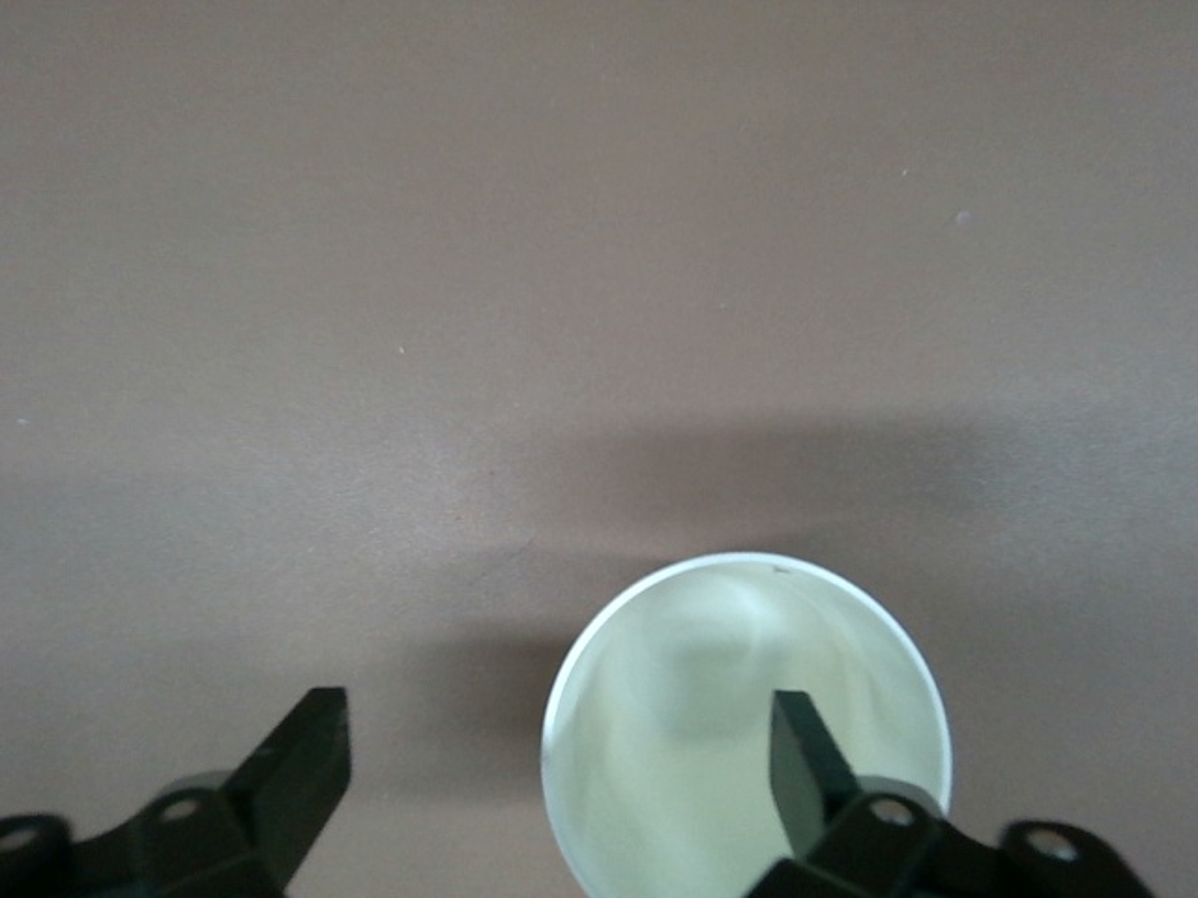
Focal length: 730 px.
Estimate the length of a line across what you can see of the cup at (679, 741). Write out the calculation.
True span ≈ 9.4 cm
Opposite edges: (545, 798), (912, 643)
Apparent span = √((912 - 545)² + (798 - 643)²) = 398 px
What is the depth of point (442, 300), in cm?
22.5
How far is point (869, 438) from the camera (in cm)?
21.8
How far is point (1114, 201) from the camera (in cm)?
22.0
